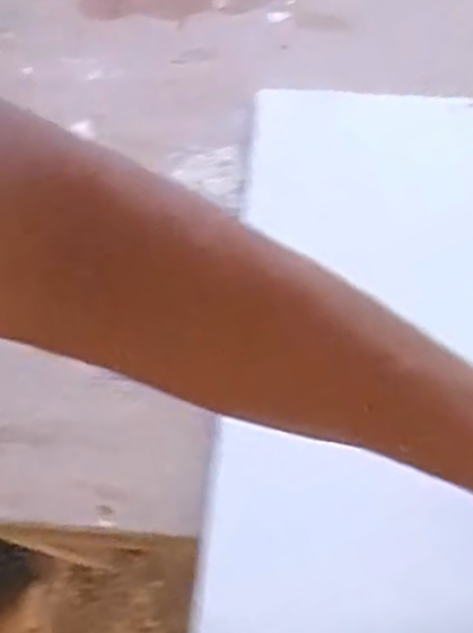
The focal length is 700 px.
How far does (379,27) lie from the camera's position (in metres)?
0.570

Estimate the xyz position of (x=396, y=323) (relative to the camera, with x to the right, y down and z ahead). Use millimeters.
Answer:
(70, 2, 307)

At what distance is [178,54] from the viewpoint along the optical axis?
0.569 m

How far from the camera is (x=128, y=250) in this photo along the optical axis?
0.257 m

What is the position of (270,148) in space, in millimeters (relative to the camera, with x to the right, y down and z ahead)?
(25, -125, 508)

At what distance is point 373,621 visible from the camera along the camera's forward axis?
387mm

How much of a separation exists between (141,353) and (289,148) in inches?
10.58

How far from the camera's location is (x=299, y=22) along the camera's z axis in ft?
1.868

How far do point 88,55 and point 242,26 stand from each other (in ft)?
0.438

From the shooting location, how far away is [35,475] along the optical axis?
1.476ft

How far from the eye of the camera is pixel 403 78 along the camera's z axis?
0.562 meters

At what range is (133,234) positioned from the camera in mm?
253

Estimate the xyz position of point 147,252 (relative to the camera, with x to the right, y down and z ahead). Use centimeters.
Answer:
(-3.3, -2.5, 26.0)

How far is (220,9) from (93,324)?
41.5 cm

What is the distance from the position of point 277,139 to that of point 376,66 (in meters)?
0.129

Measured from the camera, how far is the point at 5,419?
463mm
